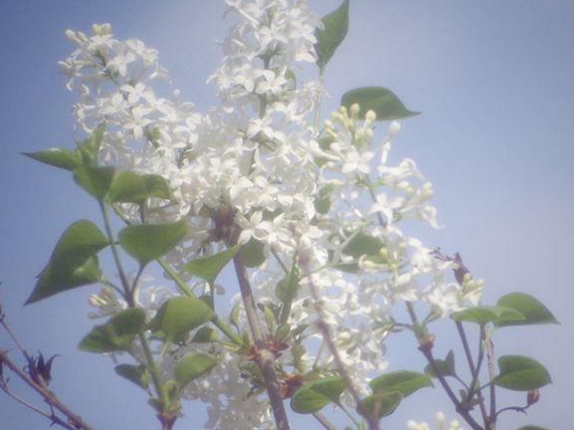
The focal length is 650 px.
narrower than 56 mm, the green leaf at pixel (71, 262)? yes
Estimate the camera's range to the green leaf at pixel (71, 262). 33.7 cm from the camera.
